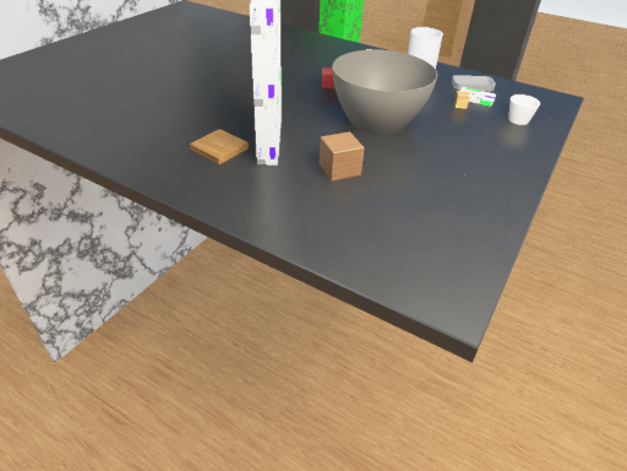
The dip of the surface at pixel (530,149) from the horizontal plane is 0 deg.
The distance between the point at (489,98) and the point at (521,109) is 10.1 centimeters.
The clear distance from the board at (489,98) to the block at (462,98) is 1.8 centimeters.
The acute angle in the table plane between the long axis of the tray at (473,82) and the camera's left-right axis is 0 deg.
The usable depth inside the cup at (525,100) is 3.4 centimeters.
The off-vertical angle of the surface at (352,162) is 0 deg.
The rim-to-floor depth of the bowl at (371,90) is 9.7 centimeters.
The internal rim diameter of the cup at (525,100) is 5.0 centimeters.
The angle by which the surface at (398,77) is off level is 70 deg.
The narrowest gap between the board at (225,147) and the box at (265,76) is 1.9 centimeters.
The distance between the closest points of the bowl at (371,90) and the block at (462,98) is 9.8 centimeters.
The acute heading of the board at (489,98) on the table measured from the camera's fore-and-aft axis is 65 deg.
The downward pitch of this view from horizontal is 41 deg.
